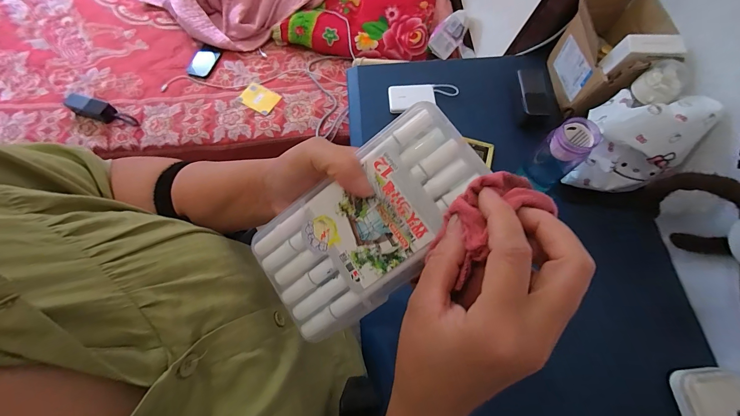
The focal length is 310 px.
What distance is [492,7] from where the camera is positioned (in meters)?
1.232

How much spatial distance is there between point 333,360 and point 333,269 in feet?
0.518

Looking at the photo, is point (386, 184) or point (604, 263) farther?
point (604, 263)

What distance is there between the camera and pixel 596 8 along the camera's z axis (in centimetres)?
71.1

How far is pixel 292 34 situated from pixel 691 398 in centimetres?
145.1

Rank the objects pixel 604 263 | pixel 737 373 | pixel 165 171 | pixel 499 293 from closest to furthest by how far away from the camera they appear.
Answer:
pixel 499 293
pixel 165 171
pixel 737 373
pixel 604 263

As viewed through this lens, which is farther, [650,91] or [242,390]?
[650,91]

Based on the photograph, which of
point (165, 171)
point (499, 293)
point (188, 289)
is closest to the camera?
point (499, 293)

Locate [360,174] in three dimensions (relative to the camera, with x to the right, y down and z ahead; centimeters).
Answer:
(-0.6, -2.2, 20.5)

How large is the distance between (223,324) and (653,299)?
0.774 m

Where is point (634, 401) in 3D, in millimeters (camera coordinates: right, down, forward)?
(449, 328, 532)

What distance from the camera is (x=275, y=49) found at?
4.145 feet

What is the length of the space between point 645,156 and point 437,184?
1.868ft

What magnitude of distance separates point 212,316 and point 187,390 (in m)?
0.042

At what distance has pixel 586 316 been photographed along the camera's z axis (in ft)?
2.179

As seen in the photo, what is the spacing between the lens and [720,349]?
531mm

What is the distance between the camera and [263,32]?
127.5 centimetres

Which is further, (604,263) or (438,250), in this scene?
(604,263)

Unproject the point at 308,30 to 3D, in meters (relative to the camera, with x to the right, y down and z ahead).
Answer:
(-0.235, -0.675, 1.192)

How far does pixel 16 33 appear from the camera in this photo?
4.450ft

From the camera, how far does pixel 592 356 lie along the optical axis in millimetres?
614

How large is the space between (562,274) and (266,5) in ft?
4.835

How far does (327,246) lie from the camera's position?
0.218 m
